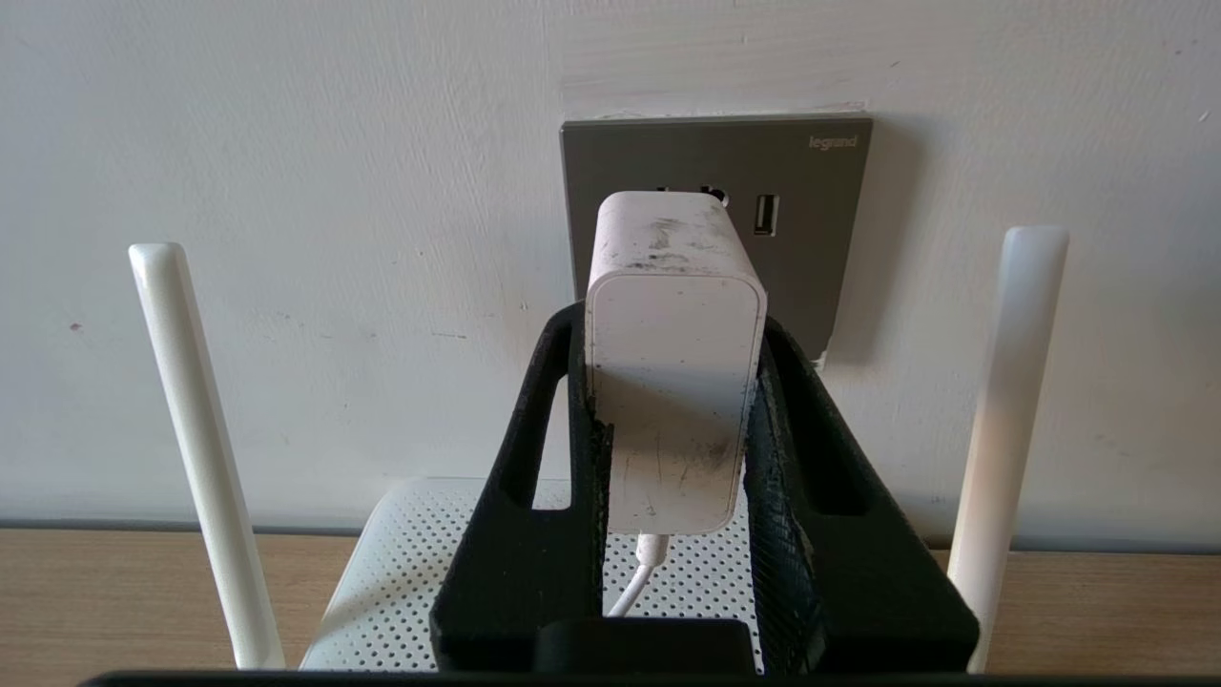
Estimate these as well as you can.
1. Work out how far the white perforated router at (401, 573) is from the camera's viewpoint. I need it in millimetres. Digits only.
240
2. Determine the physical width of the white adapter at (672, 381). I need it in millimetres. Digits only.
29
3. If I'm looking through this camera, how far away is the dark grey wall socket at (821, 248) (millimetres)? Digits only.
195
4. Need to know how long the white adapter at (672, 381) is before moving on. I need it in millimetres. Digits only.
71
